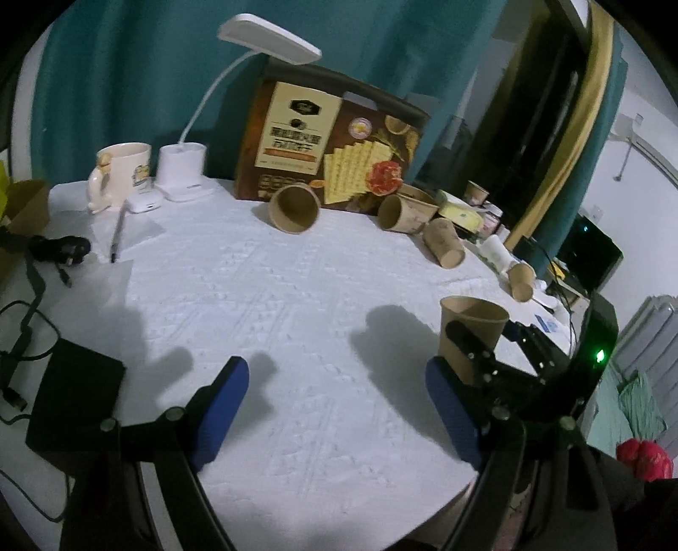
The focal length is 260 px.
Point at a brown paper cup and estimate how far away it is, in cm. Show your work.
Location: (295, 205)
Edges: (271, 220), (317, 197)
Size in pixels = √((317 − 271)² + (220 − 197)²) = 51 px
Actual size ≈ 7.6 cm
Depth = focal length × actual size / size in pixels = 260 × 7.6 / 51 = 38.7 cm
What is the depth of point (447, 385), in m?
0.090
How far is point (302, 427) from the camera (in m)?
0.179
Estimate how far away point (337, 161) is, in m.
0.432
